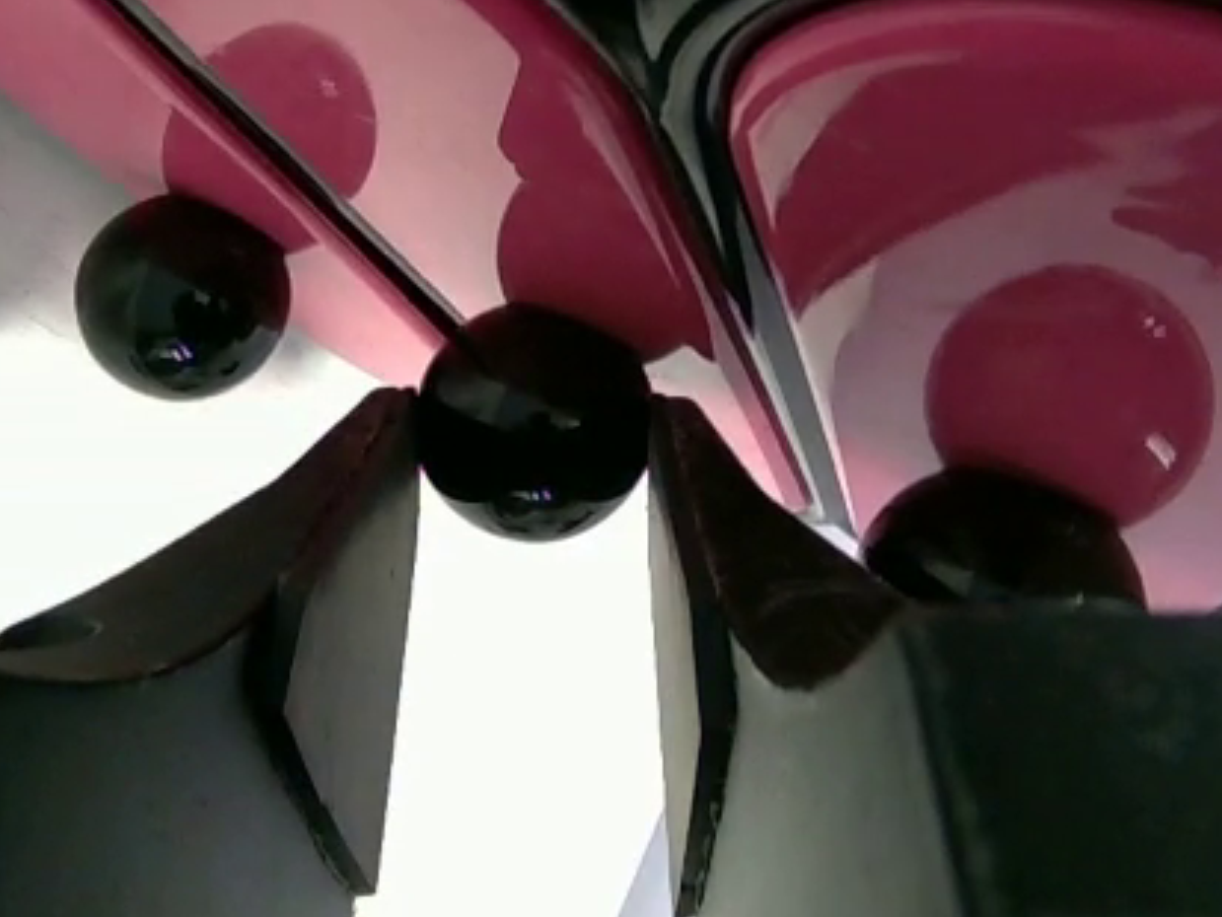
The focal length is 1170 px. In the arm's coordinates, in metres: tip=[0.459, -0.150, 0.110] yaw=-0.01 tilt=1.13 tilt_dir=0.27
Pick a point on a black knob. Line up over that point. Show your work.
Black knob: pixel (179, 291)
Going straight down, the gripper lands at: (245, 319)
Gap right in the image ≈ -0.006 m
Gap up in the image ≈ 0.007 m
Image right, in the arm's axes = (cos(yaw), sin(yaw)) = (cos(-0.01), sin(-0.01)) = (1.000, -0.010)
Image up, in the arm's axes = (-sin(yaw), cos(yaw)) = (0.010, 1.000)
Move = gap right · image right + gap up · image up = -0.006 · (1.000, -0.010) + 0.007 · (0.010, 1.000) = (-0.006, 0.007) m
New position = tip + move = (0.459, -0.150) + (-0.006, 0.007) = (0.453, -0.143) m
Distance to move = √((-0.006)² + 0.007²) = 0.009 m
Lined up to begin with (within 0.02 m)? 0.009 < 0.02, so yes
